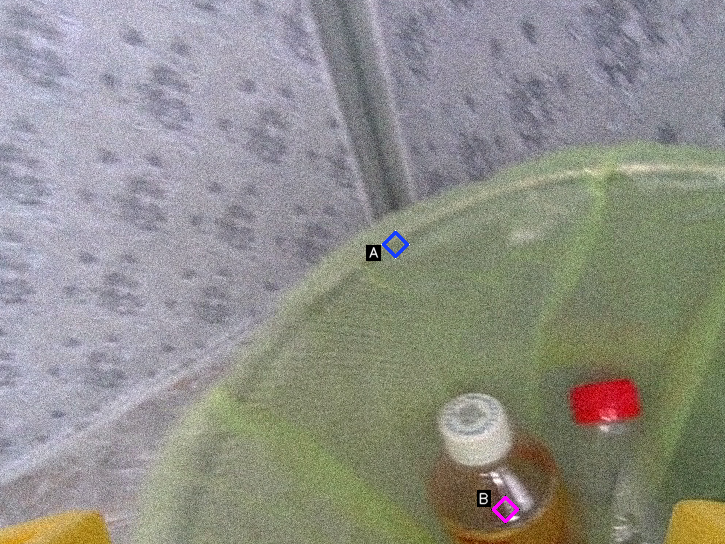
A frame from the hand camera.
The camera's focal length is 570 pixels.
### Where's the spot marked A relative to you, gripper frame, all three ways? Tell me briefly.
About 0.2 inches right, 0.4 inches up and 4.7 inches forward.

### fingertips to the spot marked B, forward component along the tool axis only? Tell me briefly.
5.1 inches from the fingertips.

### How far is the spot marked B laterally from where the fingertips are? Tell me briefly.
2.2 inches right, roughly.

